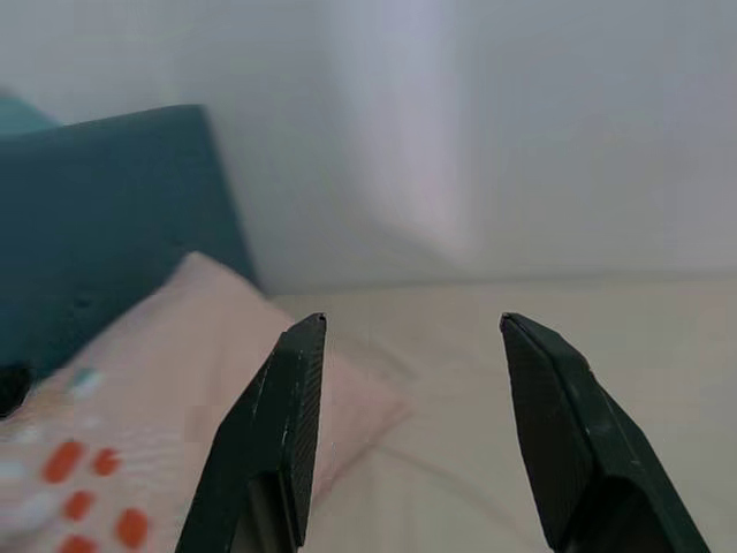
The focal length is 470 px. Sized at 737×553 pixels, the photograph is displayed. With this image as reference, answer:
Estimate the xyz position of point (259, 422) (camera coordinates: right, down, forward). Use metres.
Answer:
(-0.018, 0.025, 0.074)

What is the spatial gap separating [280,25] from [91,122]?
1.163 feet

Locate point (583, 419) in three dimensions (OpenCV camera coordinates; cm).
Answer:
(3.4, 2.4, 7.4)

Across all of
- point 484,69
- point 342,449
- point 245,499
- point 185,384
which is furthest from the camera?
point 484,69

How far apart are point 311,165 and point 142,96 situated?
0.354m

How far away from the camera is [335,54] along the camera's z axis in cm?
81.2

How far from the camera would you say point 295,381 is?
0.266ft

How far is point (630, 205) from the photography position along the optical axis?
2.652 feet

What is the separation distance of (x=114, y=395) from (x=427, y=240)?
615 mm

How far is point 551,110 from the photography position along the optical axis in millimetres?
781

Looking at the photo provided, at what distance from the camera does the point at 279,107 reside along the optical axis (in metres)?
0.861

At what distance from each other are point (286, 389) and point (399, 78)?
81.5cm

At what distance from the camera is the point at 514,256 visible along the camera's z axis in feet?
2.901

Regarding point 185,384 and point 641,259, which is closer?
point 185,384

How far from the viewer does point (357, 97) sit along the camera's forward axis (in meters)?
0.832

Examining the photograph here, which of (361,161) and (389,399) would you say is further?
(361,161)

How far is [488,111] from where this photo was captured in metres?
0.801

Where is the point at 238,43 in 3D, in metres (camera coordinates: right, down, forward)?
(-0.239, -0.409, 0.828)

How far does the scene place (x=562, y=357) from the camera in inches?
3.37

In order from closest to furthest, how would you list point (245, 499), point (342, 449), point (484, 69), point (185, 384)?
point (245, 499)
point (185, 384)
point (342, 449)
point (484, 69)

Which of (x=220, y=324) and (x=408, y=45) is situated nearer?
(x=220, y=324)

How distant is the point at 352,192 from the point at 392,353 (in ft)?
1.066

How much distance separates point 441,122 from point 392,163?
0.375 feet
